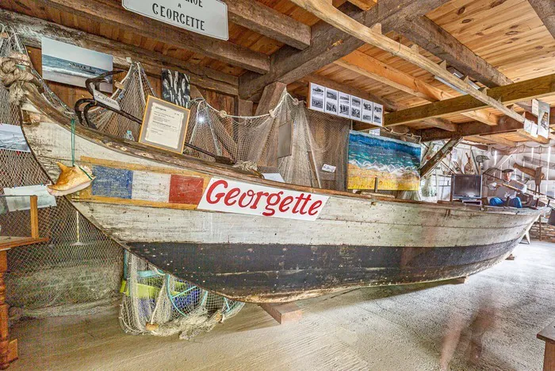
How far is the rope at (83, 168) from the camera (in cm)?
133.9
